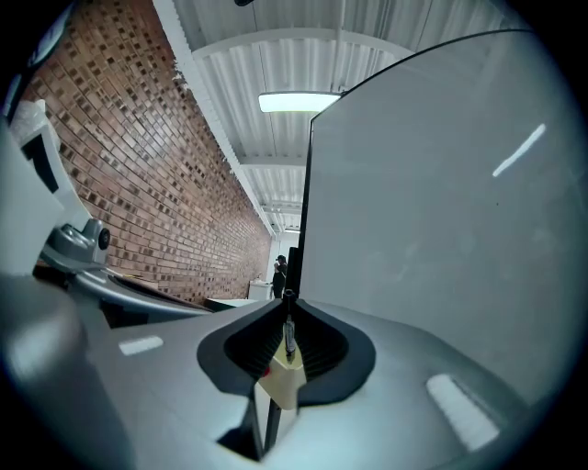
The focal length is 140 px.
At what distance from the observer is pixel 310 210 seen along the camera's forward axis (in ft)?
1.161

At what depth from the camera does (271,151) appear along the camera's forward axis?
2187 mm

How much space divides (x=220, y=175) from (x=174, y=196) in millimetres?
836

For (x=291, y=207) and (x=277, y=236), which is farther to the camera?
(x=277, y=236)

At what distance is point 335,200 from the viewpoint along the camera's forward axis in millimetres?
300

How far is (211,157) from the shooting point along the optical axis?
1.429 meters

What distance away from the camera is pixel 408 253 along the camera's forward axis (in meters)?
0.166

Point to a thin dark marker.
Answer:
[289,339]

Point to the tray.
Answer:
[288,386]

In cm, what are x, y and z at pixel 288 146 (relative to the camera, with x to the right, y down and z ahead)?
(-9.7, -141.8, 206.4)

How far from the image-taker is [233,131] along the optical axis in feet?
5.876

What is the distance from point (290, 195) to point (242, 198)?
4.350ft

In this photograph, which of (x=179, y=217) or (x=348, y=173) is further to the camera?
(x=179, y=217)

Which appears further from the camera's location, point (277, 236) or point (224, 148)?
point (277, 236)

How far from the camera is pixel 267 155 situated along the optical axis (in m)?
2.272

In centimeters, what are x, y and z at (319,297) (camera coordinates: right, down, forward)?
(5.0, 12.9, 25.6)

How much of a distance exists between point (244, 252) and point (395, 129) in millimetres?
2968

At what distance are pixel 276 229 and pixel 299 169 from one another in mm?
2582

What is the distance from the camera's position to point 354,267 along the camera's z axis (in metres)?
0.225
